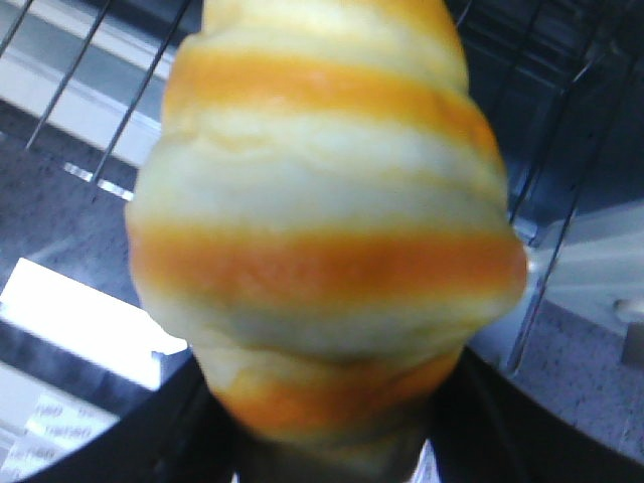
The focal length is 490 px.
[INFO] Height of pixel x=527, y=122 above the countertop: 3.5 centimetres.
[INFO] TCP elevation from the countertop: 12.5 centimetres.
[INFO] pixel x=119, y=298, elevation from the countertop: 0.0 centimetres.
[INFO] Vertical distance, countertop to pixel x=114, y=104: 4.2 centimetres.
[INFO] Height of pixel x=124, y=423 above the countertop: 16.1 centimetres.
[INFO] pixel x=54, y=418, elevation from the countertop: 3.1 centimetres.
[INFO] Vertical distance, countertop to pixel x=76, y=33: 4.4 centimetres.
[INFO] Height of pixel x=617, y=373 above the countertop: 0.0 centimetres.
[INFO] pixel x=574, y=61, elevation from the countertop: 4.8 centimetres.
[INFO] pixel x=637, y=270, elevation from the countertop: 9.9 centimetres.
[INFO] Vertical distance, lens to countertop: 24.4 centimetres.
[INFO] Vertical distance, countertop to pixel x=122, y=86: 4.3 centimetres.
